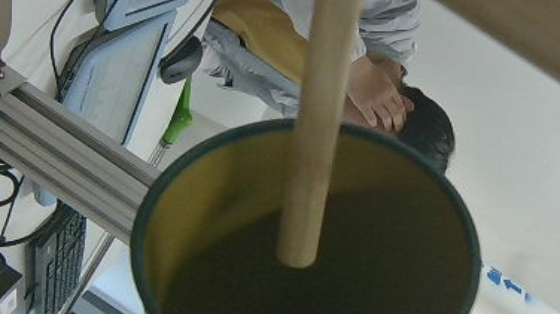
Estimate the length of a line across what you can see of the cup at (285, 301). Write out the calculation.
Real size ≈ 7.2 cm
Edge pixels: (142, 301), (472, 301)
Size in pixels = 472 - 142 = 330 px
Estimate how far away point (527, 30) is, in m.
0.119
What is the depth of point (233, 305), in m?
0.216
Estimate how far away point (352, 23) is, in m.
0.139
